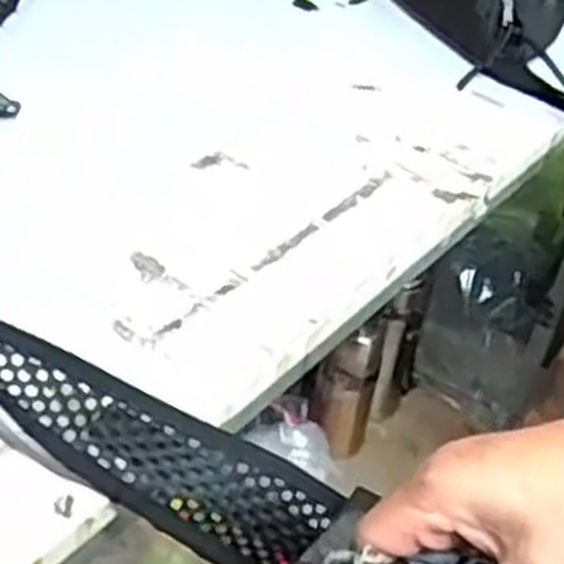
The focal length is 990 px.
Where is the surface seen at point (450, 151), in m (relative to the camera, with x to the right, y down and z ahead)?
(0.117, -0.091, 0.697)

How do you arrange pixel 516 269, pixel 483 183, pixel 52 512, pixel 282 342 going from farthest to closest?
pixel 516 269
pixel 483 183
pixel 282 342
pixel 52 512

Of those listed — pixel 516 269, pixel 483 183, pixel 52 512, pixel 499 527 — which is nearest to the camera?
pixel 499 527

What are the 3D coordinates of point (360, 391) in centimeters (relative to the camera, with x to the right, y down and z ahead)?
(8.6, 12.0, 112.0)

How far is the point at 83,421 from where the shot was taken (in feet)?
1.483

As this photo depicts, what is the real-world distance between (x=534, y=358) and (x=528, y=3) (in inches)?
20.73

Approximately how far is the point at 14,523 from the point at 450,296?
809mm

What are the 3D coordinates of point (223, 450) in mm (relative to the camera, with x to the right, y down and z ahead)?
(-28, 80, 476)

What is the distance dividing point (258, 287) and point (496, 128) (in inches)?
10.24

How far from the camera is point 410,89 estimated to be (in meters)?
0.744

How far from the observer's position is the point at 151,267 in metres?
0.571

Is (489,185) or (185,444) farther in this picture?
(489,185)

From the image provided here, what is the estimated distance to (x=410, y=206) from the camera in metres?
0.650

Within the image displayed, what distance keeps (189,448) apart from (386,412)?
31.34 inches

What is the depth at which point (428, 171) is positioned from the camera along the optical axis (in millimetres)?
677

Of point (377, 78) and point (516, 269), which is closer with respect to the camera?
point (377, 78)

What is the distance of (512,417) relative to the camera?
121.7 cm

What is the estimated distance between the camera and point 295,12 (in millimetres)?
836

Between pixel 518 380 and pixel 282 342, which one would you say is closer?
pixel 282 342

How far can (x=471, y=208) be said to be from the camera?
0.662m

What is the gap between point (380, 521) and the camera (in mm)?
392

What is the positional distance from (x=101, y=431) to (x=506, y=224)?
2.700 feet

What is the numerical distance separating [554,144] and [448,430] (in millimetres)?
601
